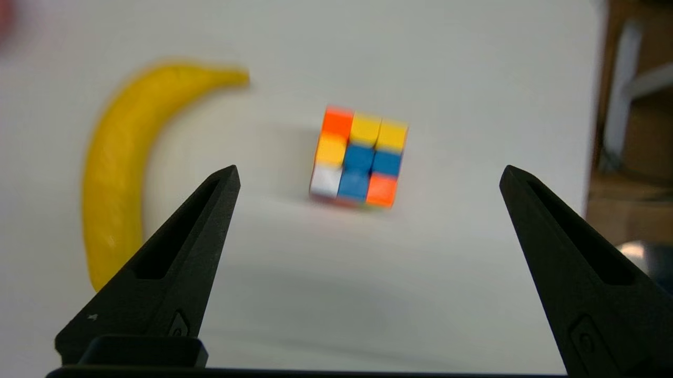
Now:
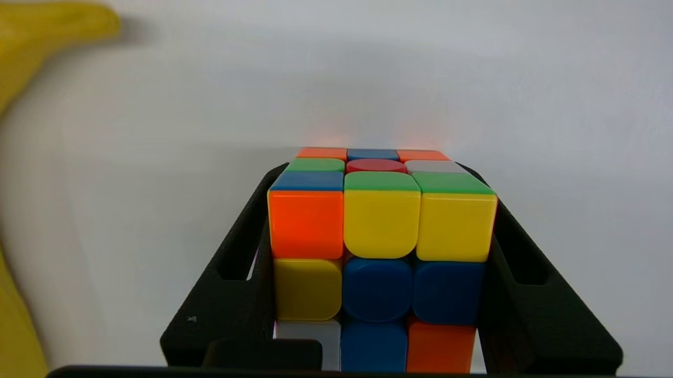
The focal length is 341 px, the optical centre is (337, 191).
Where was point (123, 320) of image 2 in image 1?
hidden
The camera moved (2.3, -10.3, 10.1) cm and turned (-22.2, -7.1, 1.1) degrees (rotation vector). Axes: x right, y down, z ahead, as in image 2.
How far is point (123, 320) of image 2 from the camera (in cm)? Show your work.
Match in image 1: hidden, so can't triangulate
Depth: about 14.9 cm
